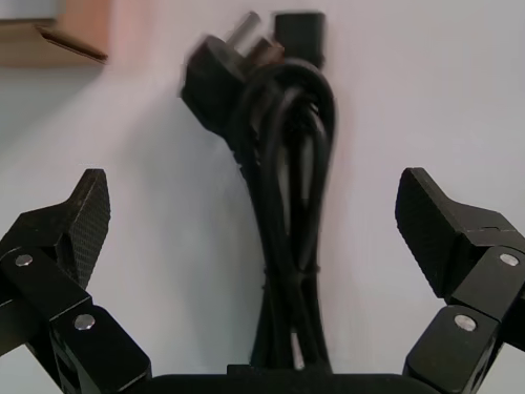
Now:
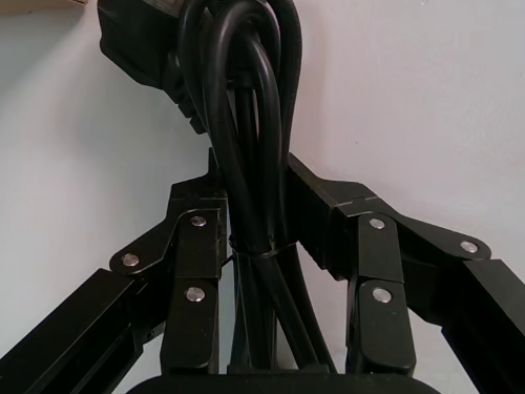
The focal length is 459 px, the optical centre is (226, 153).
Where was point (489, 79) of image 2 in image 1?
[412, 142]
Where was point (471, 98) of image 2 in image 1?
[399, 155]
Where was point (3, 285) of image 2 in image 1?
hidden
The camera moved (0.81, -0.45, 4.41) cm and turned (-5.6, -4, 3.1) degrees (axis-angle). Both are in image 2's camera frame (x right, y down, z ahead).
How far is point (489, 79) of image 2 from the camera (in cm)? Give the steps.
Same point in image 1: (412, 142)
Lens distortion: small
Without the rotation = (412, 142) rotated by (5.6, 4, -3.1) degrees = (450, 84)
Parallax in x = 450 − 489 = -39 px
Pixels from centre = 450 − 226 = 224 px
Depth = (focal length × move right − pixels from centre × move ahead) ÷ parallax = (459 × 0.81 − 224 × 4.41) ÷ (-39) = (371.79 − 987.84) ÷ (-39) = -616.05 ÷ (-39) = 15.8 cm
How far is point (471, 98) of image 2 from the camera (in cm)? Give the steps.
Same point in image 1: (399, 155)
Lens distortion: small
Without the rotation = (399, 155) rotated by (5.6, 4, -3.1) degrees = (436, 99)
Parallax in x = 436 − 471 = -35 px
Pixels from centre = 436 − 226 = 210 px
Depth = (focal length × move right − pixels from centre × move ahead) ÷ parallax = (459 × 0.81 − 210 × 4.41) ÷ (-35) = (371.79 − 926.1) ÷ (-35) = -554.31 ÷ (-35) = 15.8 cm
